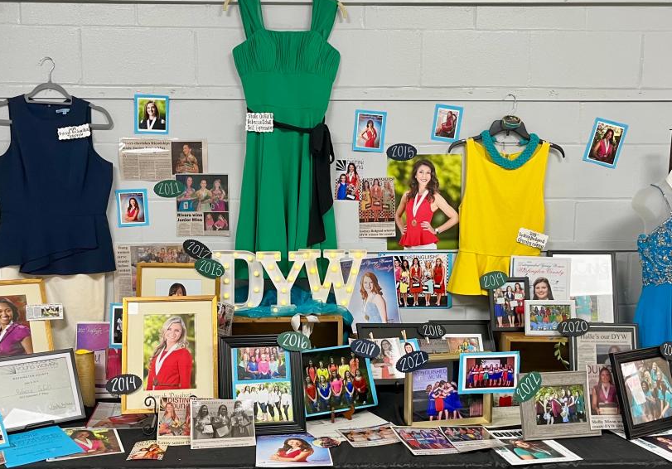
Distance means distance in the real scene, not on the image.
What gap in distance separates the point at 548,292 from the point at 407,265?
51cm

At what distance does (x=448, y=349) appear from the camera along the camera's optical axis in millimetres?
1817

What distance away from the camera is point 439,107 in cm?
204

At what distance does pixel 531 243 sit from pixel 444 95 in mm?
644

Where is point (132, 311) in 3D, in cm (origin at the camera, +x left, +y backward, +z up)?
(64, -165, -24)

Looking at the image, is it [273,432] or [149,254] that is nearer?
[273,432]

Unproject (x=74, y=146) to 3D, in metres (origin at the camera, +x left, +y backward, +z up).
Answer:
(0.94, -1.88, 0.32)

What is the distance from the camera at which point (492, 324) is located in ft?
6.21

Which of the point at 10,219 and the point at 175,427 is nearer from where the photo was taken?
the point at 175,427

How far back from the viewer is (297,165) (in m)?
1.93

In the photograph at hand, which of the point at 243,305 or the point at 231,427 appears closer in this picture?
the point at 231,427

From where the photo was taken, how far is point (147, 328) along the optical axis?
5.41ft

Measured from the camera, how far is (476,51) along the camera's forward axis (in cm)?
203

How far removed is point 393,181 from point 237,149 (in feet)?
1.99

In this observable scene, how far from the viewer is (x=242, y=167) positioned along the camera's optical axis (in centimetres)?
201

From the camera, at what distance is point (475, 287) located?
202 centimetres

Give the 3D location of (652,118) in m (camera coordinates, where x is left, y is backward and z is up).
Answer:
(-1.23, -2.12, 0.45)

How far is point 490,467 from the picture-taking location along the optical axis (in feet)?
4.79

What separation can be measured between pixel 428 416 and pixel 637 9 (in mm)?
1702

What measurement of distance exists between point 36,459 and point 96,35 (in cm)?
142

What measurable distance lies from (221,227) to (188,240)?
23 centimetres
